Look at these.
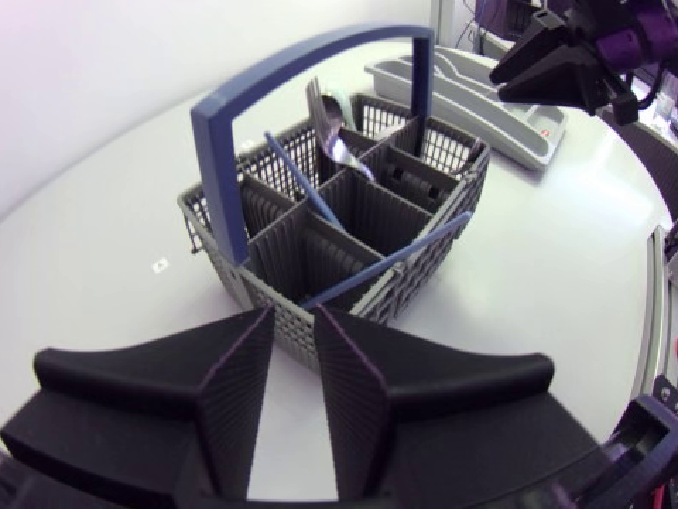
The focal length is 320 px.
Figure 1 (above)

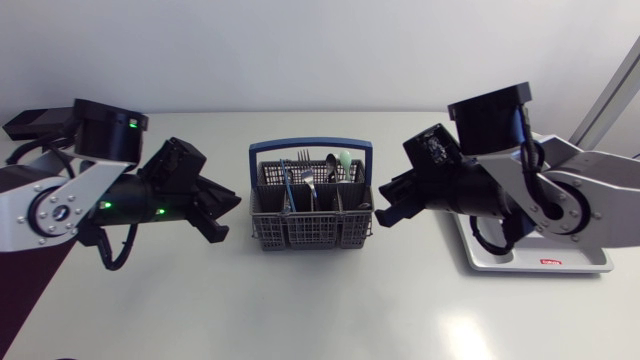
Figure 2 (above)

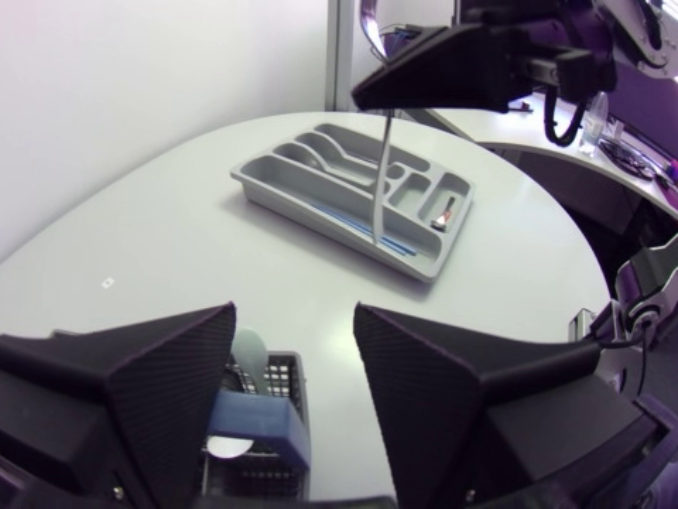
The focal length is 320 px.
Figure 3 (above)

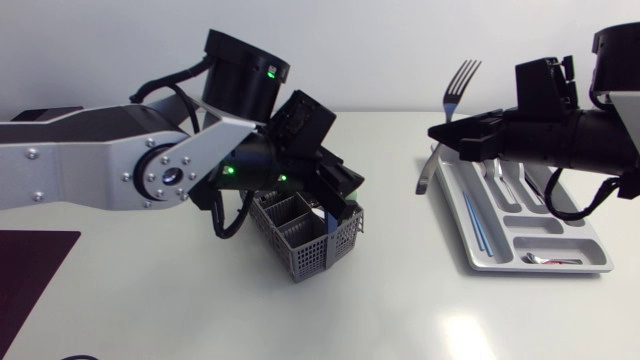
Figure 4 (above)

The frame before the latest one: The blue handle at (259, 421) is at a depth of 10 centimetres.
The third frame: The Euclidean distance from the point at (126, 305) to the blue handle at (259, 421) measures 36 centimetres.
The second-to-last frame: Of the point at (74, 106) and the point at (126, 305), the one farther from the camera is the point at (74, 106).
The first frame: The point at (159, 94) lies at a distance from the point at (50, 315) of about 49 centimetres.
